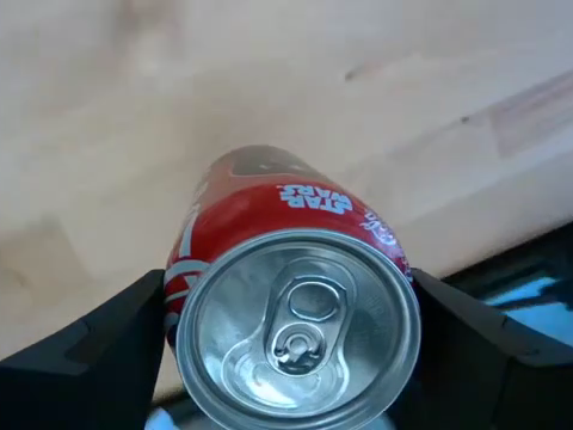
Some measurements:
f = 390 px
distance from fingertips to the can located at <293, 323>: 27 mm
